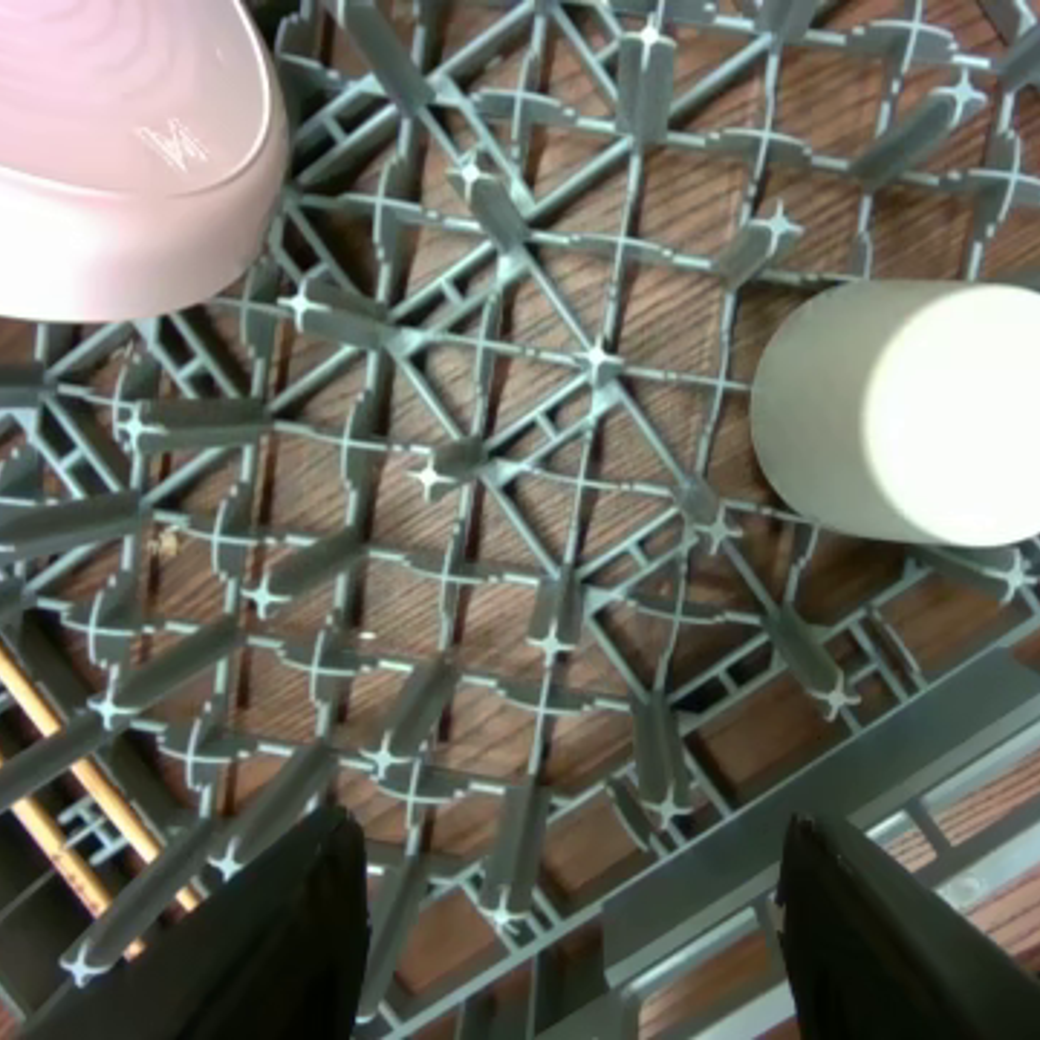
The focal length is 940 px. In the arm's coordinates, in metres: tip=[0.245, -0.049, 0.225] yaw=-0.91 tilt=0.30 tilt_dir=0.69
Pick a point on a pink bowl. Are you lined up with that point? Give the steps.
Pink bowl: at (1, 145)
Spot straight below the gripper: (581, 531)
Error right in the image ≈ -0.108 m
Error up in the image ≈ 0.093 m
Image right, in the arm's axes = (cos(yaw), sin(yaw)) = (cos(-0.91), sin(-0.91)) = (0.614, -0.790)
Image up, in the arm's axes = (-sin(yaw), cos(yaw)) = (0.790, 0.614)
Move = error right × image right + error up × image up = -0.108 × (0.614, -0.790) + 0.093 × (0.790, 0.614) = (0.007, 0.142) m
Goal = tip + move = (0.245, -0.049) + (0.007, 0.142) = (0.252, 0.093) m
Length of the move = √(0.007² + 0.142²) = 0.142 m
Lined up (within 0.02 m)? 0.142 ≥ 0.02, so no
